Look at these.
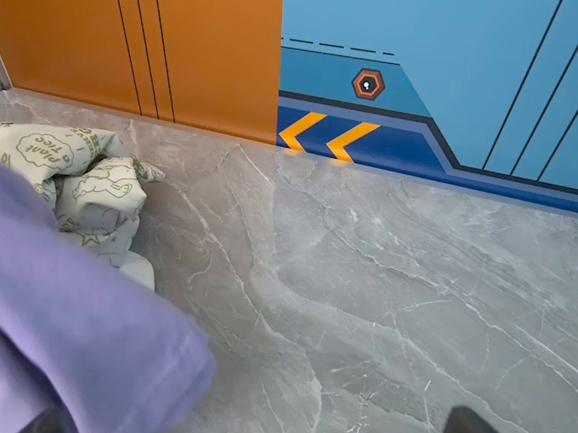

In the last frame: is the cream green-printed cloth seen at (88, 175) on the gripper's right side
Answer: Nope.
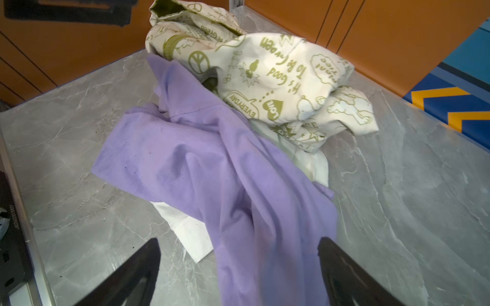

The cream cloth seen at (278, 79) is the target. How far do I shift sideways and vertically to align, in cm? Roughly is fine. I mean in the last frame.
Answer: Right: 5 cm, up: 6 cm.
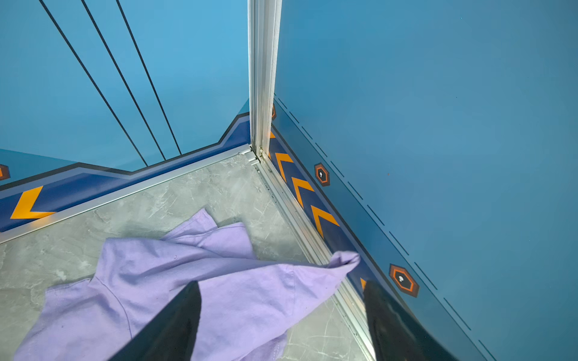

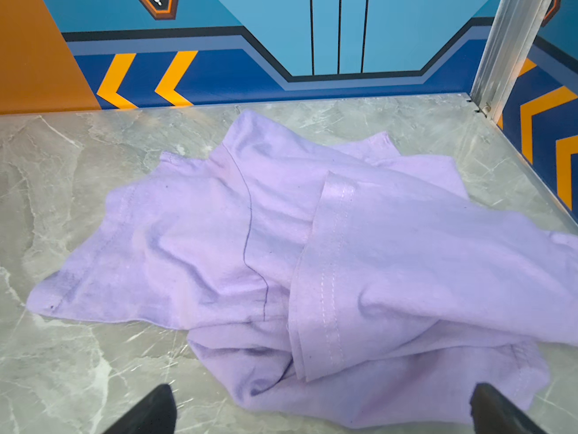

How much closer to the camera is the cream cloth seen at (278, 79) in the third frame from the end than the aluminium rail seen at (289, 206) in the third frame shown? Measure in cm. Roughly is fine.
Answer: 27 cm.
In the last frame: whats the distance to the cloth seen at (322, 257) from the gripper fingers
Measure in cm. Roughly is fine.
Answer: Approx. 10 cm.
